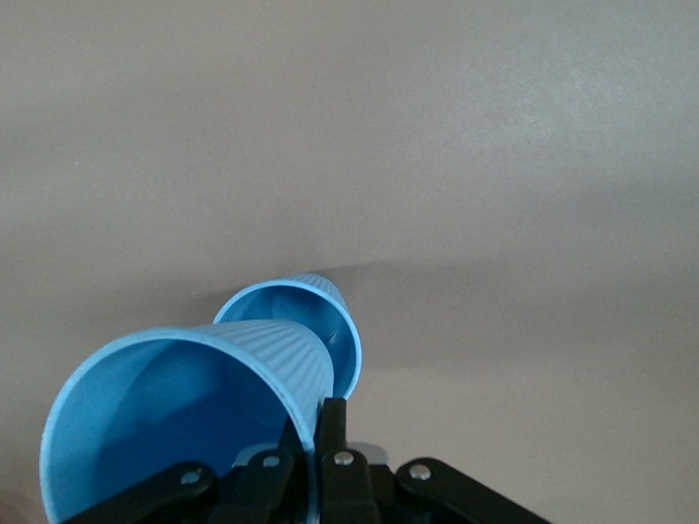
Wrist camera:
Query: Depth of point (455,108) from the viewer? No need to be exact.
Result: approximately 33 cm
Query: Depth to point (634,353), please. No need to be exact.
Result: approximately 35 cm
Query: Report the depth value at the held cup near (180,420). No need to be exact.
Result: approximately 19 cm
Query: Between point (352,427) and point (234,415), what's closest to the camera?
Result: point (234,415)
